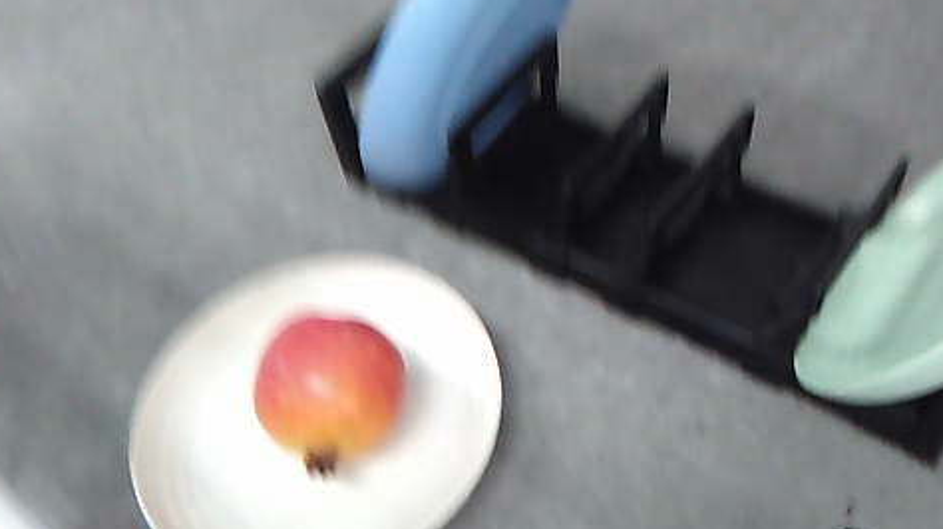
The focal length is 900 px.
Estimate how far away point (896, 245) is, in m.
0.50
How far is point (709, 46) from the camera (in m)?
0.66
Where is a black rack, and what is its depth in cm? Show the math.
Position in the image: (705, 251)
Edge pixels: (658, 321), (753, 126)
Span in pixels = √((753 - 658)² + (321 - 126)²) = 217 px
Actual span ≈ 12.9 cm
Depth = focal length × actual span / span in pixels = 900 × 12.9 / 217 = 53.5 cm
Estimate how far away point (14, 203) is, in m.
0.65
